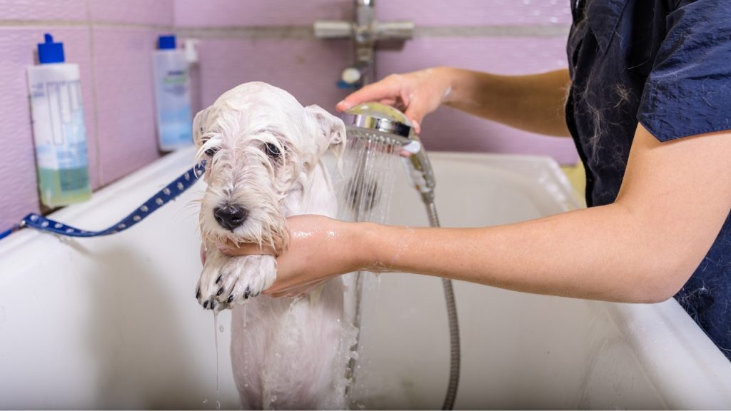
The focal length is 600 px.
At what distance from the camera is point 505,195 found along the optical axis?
1372mm

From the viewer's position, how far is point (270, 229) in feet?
1.99

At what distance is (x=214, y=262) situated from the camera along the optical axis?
2.06 feet

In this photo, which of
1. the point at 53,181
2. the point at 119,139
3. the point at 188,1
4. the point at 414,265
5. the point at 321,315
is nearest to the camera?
the point at 414,265

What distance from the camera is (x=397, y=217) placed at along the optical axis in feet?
4.25

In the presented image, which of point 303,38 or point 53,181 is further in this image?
point 303,38

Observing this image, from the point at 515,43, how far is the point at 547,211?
1.71ft

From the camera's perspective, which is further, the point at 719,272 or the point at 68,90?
the point at 68,90

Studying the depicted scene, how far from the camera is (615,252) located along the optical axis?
602 millimetres

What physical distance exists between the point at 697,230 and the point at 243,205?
0.44 meters

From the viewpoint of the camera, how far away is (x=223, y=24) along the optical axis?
1.52 m

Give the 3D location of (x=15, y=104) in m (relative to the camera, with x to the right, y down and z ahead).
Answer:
(-0.55, -0.16, 0.94)

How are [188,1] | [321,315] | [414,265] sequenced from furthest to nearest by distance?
1. [188,1]
2. [321,315]
3. [414,265]

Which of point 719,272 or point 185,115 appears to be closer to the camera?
point 719,272

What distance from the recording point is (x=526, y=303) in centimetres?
118

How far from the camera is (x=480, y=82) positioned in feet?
3.86

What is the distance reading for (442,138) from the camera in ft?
5.22

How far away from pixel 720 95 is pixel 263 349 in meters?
0.60

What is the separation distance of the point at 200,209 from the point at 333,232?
0.14m

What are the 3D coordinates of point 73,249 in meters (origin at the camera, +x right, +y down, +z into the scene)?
(-0.44, 0.07, 0.91)

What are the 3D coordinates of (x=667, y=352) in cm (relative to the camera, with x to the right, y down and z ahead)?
(33, 16, 66)

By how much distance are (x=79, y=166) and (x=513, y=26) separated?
1038 mm

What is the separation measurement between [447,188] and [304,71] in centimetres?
46
